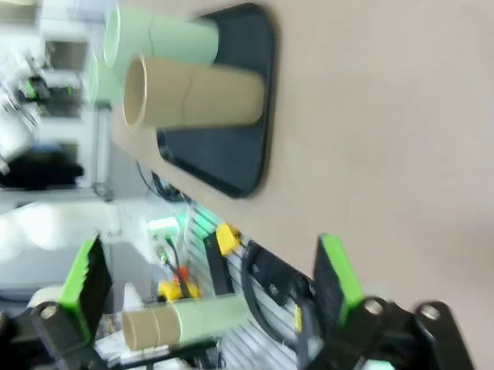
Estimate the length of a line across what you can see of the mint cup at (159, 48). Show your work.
Physical span ≈ 16.8 cm
Edge pixels: (105, 39), (214, 57)
Span in pixels = √((214 − 105)² + (57 − 39)²) = 110 px
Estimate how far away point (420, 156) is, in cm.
28.2
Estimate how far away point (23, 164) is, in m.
3.865
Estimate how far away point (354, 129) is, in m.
0.347
